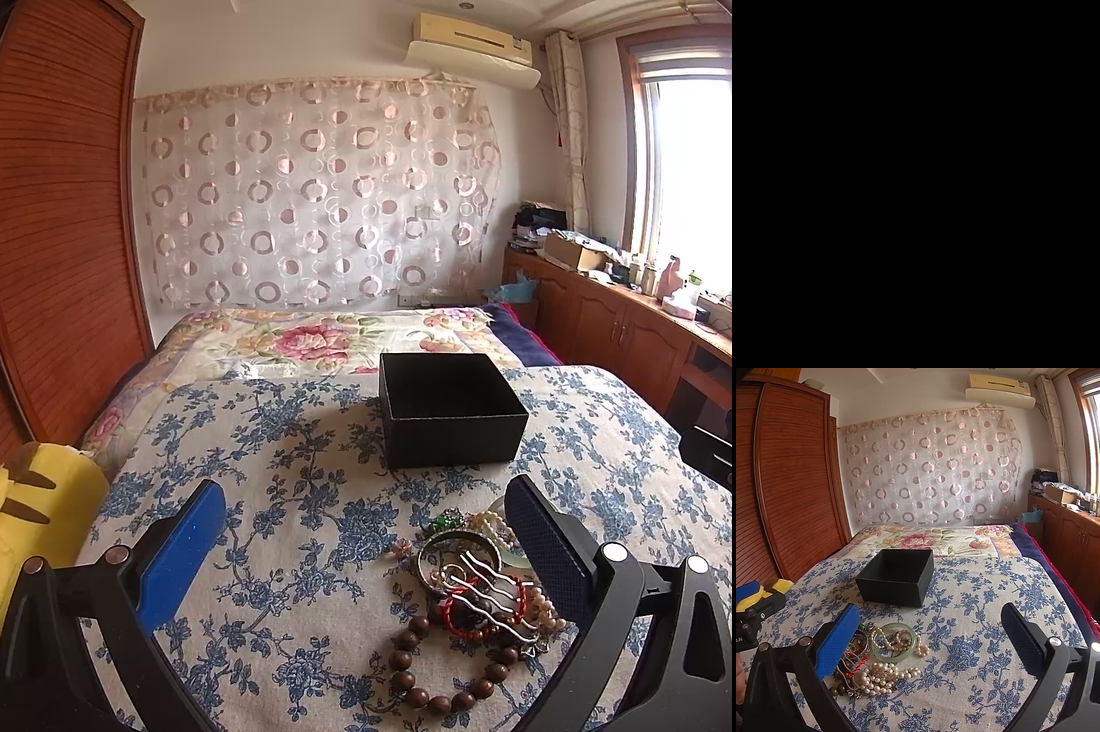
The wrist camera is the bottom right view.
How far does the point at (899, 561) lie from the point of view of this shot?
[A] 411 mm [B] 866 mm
A
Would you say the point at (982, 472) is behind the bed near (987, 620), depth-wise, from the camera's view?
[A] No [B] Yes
B
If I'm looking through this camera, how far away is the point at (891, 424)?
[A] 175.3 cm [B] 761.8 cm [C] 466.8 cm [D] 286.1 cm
A
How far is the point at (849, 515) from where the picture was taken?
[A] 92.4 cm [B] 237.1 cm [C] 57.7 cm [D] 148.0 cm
B
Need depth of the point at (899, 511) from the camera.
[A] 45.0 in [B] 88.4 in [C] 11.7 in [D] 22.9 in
B
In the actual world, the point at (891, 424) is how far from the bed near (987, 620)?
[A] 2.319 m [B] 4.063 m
A
